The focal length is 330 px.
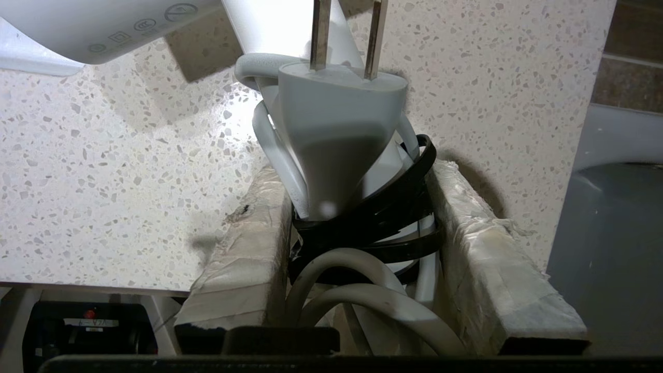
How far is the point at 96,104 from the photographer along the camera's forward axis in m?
0.197

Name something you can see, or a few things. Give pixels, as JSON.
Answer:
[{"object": "plug", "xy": [336, 135]}]

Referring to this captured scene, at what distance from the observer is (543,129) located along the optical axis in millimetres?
236

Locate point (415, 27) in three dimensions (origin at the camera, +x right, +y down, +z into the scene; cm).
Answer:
(5.1, -10.1, 20.9)

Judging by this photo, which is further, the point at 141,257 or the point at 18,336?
the point at 18,336

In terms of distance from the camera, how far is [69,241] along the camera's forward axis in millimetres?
208

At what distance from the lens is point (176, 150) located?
0.206 meters

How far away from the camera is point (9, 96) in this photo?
19.2 cm

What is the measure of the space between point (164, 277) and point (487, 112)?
245mm

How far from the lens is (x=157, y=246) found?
215 mm

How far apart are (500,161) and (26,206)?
31.1 centimetres

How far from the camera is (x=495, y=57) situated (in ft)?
0.724

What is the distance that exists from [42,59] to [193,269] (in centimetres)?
15.1

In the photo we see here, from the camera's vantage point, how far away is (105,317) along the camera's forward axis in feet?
2.720

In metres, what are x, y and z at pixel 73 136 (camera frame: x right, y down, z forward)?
(-0.157, -0.030, 0.198)

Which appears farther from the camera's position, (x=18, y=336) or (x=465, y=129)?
(x=18, y=336)

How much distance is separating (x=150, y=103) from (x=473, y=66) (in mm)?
206
